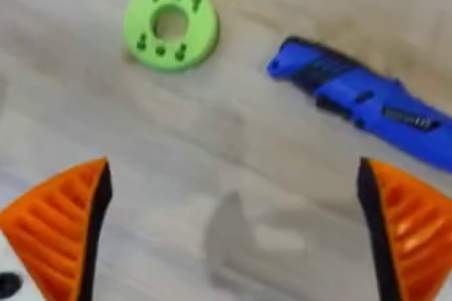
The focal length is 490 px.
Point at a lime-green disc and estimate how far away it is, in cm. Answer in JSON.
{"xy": [169, 55], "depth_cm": 45.9}
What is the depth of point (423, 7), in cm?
47.4
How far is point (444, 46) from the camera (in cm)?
46.8
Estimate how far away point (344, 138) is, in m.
0.46
